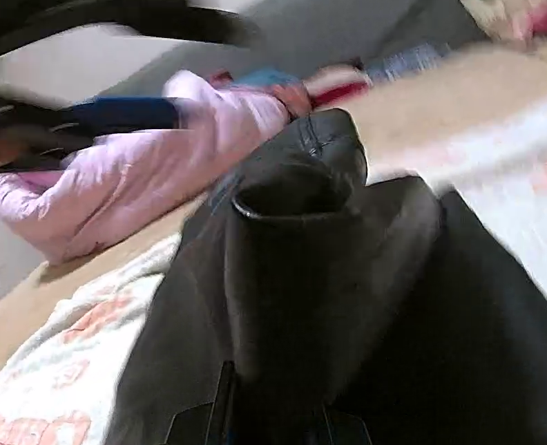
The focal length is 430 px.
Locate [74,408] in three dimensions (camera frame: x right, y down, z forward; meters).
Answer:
(-0.193, 0.174, 0.348)

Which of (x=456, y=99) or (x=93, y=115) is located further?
(x=456, y=99)

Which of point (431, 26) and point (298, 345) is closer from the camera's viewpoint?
point (298, 345)

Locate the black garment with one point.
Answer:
(313, 248)

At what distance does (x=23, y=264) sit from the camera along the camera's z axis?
7.693ft

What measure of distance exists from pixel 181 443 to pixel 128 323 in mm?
455

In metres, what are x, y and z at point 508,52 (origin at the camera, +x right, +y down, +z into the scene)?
(0.738, -0.563, 1.125)

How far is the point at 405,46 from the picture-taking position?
1687 mm

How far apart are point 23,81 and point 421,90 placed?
2.68 m

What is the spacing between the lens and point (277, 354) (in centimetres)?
9.5

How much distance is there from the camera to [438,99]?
86.9 centimetres

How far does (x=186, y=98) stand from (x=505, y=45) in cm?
114.4

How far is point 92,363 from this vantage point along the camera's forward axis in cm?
42.9

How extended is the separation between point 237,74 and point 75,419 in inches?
74.31

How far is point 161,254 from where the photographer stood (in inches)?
25.49

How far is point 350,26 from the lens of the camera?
174.9 centimetres

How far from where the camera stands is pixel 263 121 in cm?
127.5

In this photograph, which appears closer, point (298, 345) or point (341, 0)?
point (298, 345)
